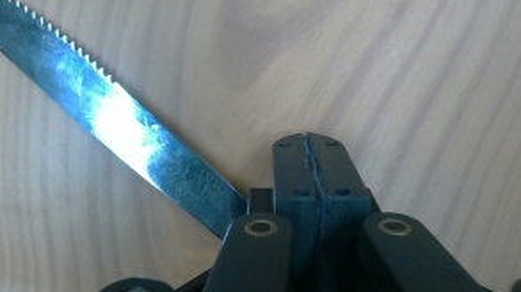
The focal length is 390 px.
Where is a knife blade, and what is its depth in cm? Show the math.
Pixel: (68, 75)
Edge pixels: (66, 110), (103, 70)
Apparent size = √((103 - 66)² + (110 - 70)²) = 54 px
True size ≈ 1.5 cm
Depth = focal length · true size / apparent size = 390 · 1.5 / 54 = 10.8 cm
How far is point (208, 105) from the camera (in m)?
0.106
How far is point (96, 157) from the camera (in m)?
0.108
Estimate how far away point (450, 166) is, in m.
0.110
